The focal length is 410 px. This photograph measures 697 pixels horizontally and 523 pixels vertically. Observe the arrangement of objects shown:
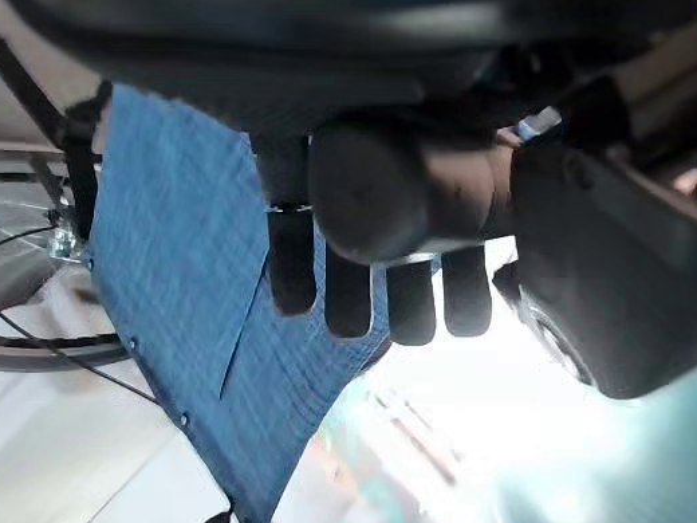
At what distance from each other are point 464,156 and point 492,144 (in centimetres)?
1.1

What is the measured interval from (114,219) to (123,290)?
84 mm

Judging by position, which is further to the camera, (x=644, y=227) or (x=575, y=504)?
(x=575, y=504)

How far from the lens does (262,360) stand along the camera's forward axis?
353mm

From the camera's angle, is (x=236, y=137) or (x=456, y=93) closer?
(x=456, y=93)

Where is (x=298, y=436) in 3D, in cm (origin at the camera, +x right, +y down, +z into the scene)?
(-3.9, 13.7, 32.0)

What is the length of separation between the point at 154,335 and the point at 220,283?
0.519 feet

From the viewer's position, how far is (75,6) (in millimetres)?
49

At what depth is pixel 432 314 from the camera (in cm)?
14.1

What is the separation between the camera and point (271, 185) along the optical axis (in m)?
0.13

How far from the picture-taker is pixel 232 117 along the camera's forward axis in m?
0.07

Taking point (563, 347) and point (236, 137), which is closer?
point (563, 347)

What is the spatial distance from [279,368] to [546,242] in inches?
11.58

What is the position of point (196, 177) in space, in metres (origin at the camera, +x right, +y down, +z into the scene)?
(-0.138, -0.077, 0.389)

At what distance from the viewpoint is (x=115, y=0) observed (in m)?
0.05

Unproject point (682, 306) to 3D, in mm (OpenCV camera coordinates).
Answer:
(55, 7, 61)

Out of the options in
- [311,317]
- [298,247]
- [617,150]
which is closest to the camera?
[617,150]

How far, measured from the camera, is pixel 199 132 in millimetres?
380

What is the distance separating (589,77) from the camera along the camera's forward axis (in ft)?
0.18

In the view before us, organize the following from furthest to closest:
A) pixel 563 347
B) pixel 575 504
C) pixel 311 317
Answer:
pixel 311 317 > pixel 575 504 > pixel 563 347

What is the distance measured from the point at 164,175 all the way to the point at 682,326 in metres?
0.44

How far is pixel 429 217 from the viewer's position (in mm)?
82

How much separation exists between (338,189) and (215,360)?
1.175 feet
